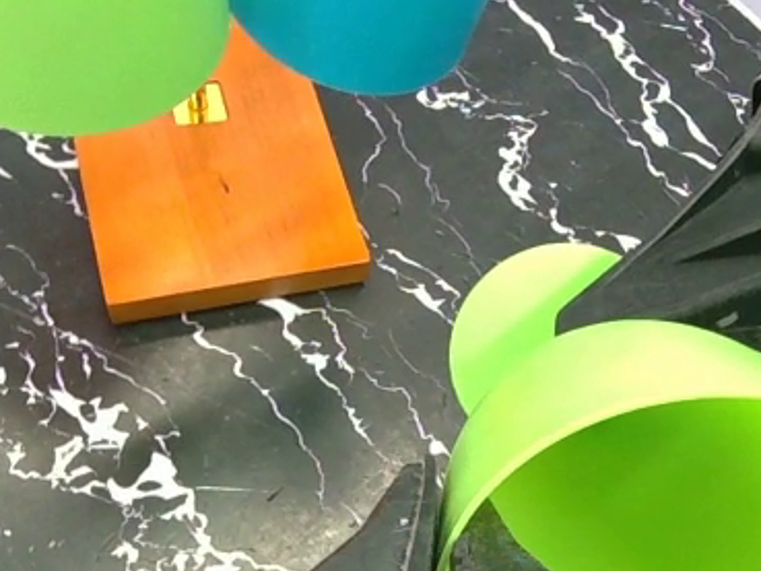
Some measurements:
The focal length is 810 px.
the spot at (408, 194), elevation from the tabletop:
0.0 cm
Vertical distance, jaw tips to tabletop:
20.5 cm
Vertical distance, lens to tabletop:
34.6 cm
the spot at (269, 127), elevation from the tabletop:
2.1 cm
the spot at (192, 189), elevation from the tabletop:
2.1 cm
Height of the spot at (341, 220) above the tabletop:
2.1 cm
